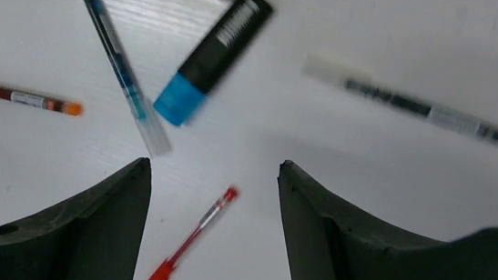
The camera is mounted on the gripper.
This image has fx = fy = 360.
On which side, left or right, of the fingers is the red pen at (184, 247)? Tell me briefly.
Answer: Left, judging by the image.
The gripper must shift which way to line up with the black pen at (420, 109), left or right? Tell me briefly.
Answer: I'd say right.
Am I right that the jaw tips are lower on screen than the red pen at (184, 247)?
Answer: No.
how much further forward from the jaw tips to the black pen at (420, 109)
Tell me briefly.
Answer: Roughly 2.7 inches.
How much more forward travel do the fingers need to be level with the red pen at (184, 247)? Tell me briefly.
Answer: Close to 0.9 inches.
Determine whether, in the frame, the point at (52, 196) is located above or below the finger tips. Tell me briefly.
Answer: The point at (52, 196) appears below the finger tips in the frame.
